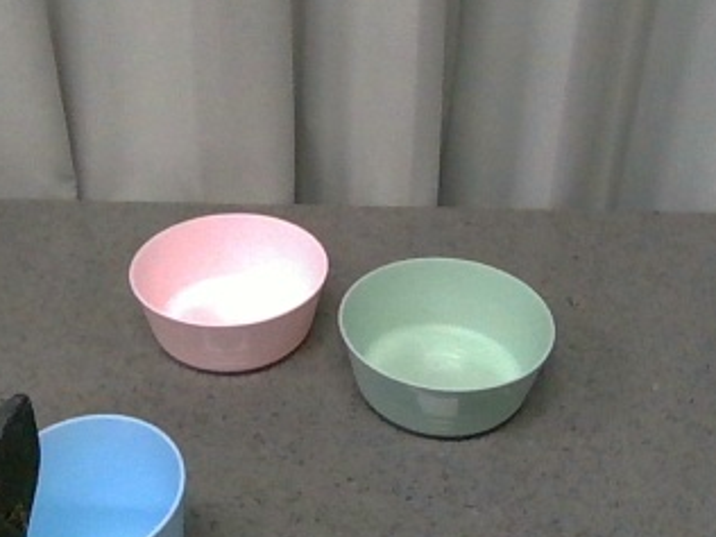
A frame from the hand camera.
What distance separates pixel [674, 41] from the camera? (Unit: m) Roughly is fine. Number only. 0.67
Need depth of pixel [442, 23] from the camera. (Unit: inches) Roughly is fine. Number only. 25
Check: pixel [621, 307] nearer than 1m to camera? Yes
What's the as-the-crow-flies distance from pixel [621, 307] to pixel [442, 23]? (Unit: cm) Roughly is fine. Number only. 23
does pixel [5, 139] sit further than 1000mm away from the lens No
